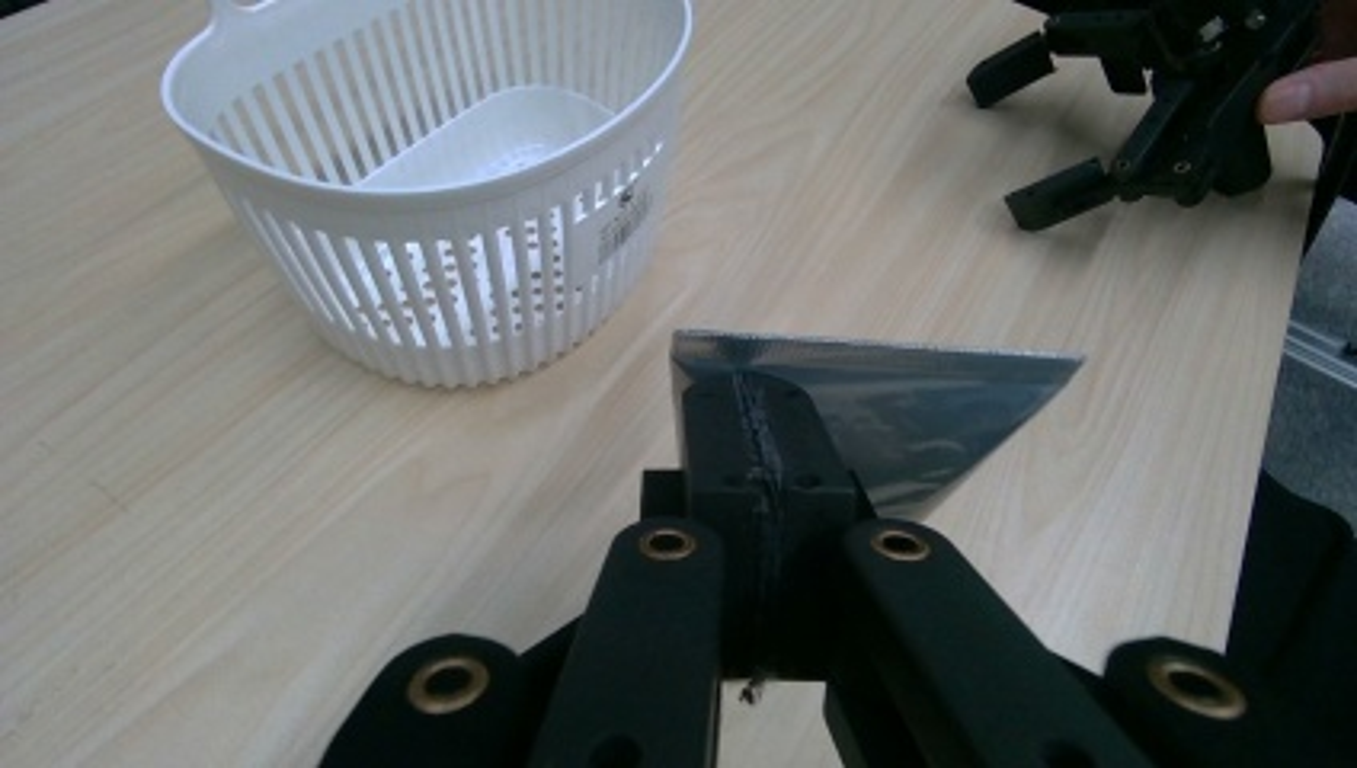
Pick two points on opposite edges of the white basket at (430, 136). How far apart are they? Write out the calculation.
Actual size: about 12.8 cm
Edges: (225, 193), (660, 193)
Size in pixels = 660 - 225 = 435 px
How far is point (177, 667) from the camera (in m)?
0.20
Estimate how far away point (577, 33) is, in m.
0.28
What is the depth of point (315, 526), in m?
0.22
